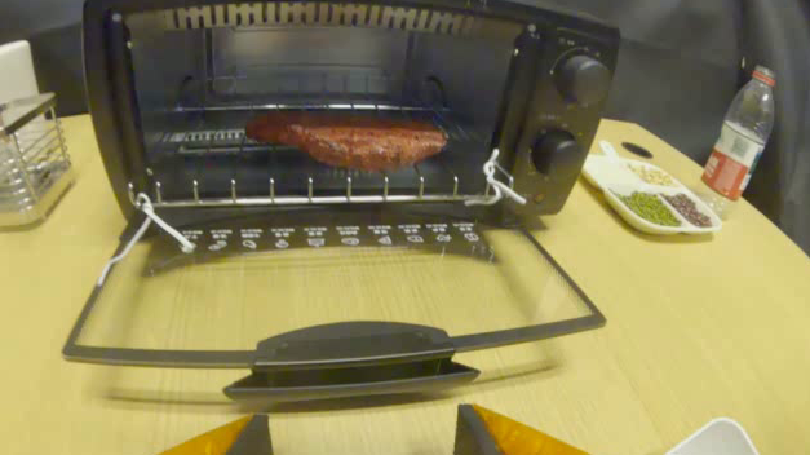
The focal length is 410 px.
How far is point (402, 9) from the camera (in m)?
0.207
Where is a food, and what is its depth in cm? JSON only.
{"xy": [680, 201], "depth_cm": 38.7}
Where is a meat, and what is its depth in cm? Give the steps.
Position in the image: (364, 142)
Opposite edges: (245, 132), (441, 149)
Size in pixels = √((441 - 245)² + (149 - 132)²) = 197 px
Physical size ≈ 13.8 cm
Depth = focal length · physical size / size in pixels = 410 · 13.8 / 197 = 28.7 cm
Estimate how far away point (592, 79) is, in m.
0.235
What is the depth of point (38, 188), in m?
0.312
